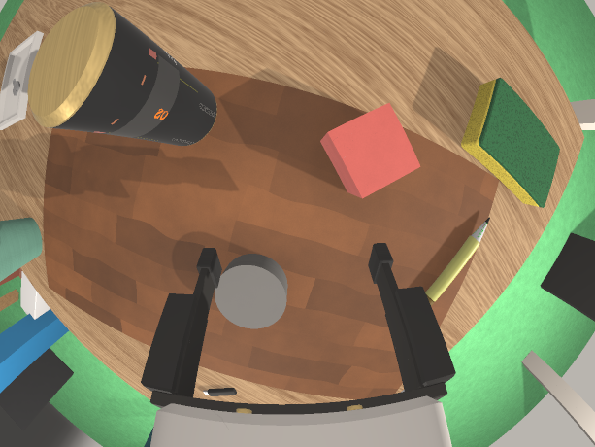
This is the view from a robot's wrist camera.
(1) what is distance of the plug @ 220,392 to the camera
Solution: About 23.1 cm from the camera.
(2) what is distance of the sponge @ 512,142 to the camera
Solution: About 15.1 cm from the camera.
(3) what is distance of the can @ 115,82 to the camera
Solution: About 6.2 cm from the camera.
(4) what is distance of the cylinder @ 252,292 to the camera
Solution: About 18.0 cm from the camera.
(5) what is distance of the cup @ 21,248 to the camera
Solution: About 16.0 cm from the camera.
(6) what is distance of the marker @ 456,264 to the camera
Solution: About 19.3 cm from the camera.
